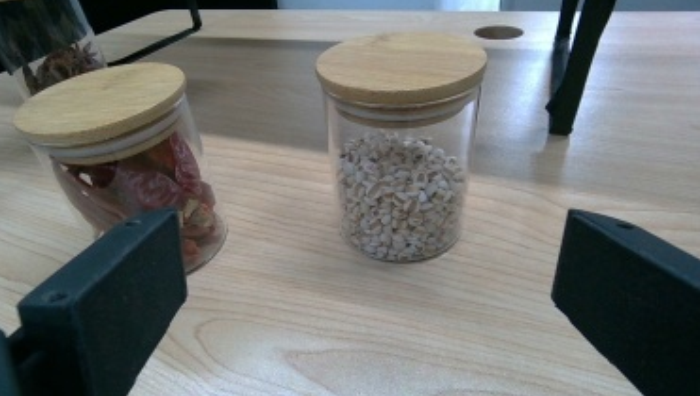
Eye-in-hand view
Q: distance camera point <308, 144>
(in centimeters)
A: Looking through the camera, point <308, 144> is about 30.2 centimeters away.
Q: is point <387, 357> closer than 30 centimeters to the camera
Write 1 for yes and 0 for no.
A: 1
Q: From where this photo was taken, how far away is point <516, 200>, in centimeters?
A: The distance from the camera to point <516, 200> is 23.9 centimeters.
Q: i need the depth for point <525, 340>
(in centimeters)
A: The camera sees point <525, 340> at a depth of 16.8 centimeters.
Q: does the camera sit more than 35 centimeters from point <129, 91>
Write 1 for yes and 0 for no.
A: 0
